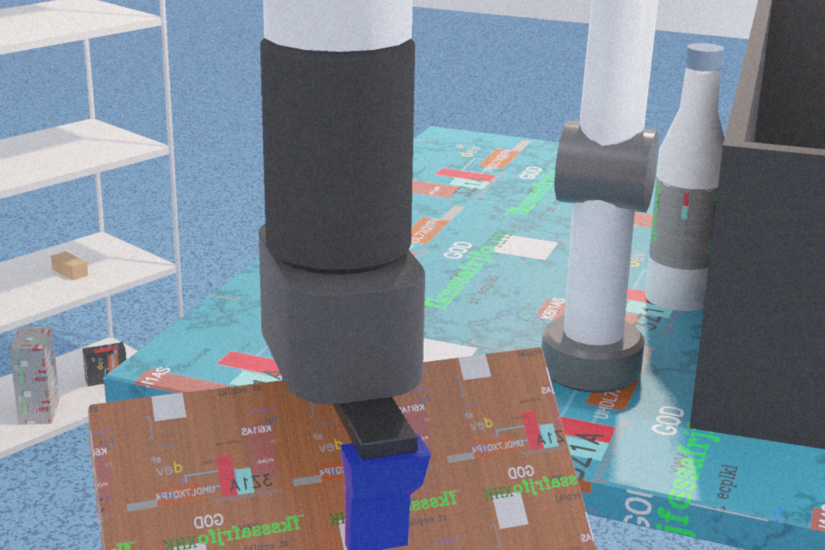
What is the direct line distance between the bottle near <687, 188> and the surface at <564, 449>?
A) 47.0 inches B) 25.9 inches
B

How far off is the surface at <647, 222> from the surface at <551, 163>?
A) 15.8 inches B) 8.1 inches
B

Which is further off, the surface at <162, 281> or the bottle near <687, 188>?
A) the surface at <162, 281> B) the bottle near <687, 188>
A

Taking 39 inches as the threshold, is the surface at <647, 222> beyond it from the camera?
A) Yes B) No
A

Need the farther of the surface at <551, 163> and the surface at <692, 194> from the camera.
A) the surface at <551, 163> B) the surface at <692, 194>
A

